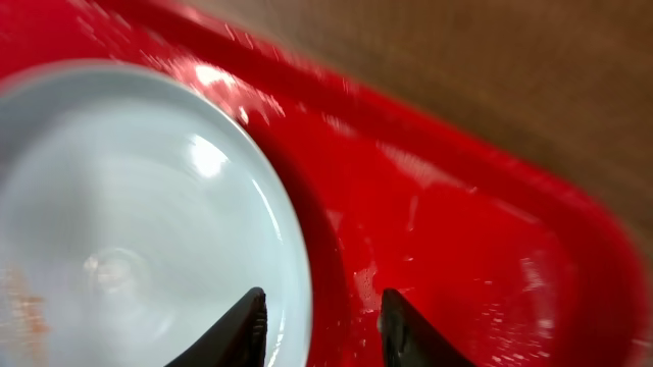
With respect to the fingers, the plate at (150, 225) is located on the left.
The axial distance from the jaws to the plate at (150, 225) is 48 millimeters.
